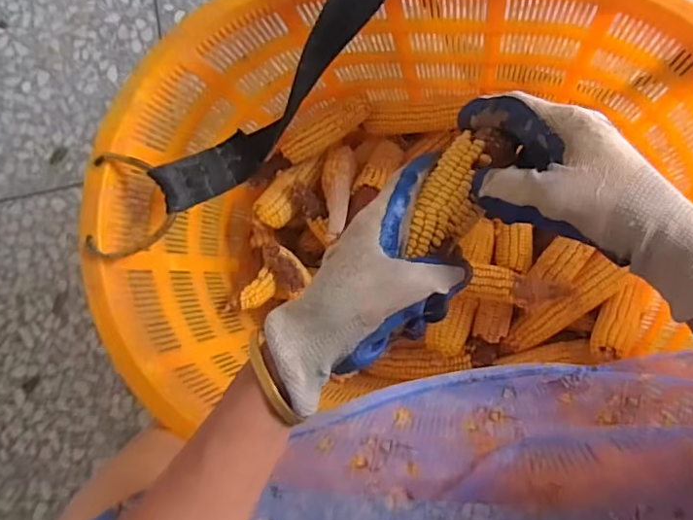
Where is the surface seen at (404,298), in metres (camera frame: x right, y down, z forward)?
(0.033, 0.021, 0.304)

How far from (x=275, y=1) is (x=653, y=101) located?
0.41m

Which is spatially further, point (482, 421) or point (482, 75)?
point (482, 75)

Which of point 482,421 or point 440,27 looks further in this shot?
point 440,27

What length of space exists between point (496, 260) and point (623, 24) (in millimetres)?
295

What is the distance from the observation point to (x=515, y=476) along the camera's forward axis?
1.469 feet

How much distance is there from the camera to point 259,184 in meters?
0.75

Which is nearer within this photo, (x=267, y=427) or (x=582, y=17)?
(x=267, y=427)

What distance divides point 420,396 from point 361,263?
8.56 inches

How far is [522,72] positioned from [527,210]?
16.66 inches

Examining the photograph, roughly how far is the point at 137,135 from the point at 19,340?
0.53m

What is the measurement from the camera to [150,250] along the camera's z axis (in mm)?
603

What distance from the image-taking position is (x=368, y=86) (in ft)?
2.24

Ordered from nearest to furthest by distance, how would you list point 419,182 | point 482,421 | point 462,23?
1. point 419,182
2. point 482,421
3. point 462,23

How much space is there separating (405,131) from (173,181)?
319 mm

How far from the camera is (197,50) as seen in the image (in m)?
0.56

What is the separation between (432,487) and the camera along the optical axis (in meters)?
0.47

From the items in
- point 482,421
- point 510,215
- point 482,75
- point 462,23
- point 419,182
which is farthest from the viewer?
point 482,75

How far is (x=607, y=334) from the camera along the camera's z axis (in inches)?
23.13

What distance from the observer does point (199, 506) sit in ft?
1.01

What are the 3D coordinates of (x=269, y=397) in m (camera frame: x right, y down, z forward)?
(-0.038, 0.072, 0.308)

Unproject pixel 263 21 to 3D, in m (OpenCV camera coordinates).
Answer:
(-0.082, -0.245, 0.568)

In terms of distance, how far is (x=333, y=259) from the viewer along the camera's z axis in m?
0.32
